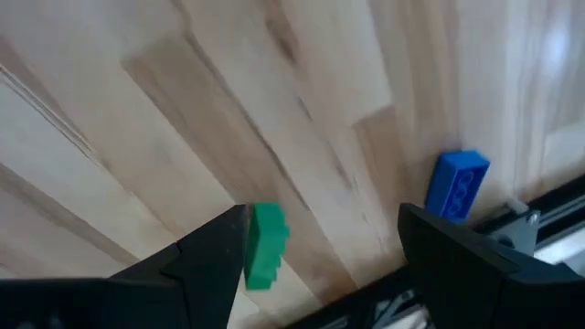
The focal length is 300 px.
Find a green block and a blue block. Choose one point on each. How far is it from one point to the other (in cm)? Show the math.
Green block: at (269, 232), depth ≈ 20.6 cm
Blue block: at (462, 165), depth ≈ 23.0 cm
Gap in the image plane ≈ 15.5 cm
Depth gap = 23.0 - 20.6 = 2.4 cm
Straight-line distance = √(gap in the image plane² + depth gap²) = √(15.5² + 2.4²) = 15.7 cm
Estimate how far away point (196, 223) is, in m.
0.223
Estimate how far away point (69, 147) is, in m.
0.168
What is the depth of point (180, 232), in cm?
22.4
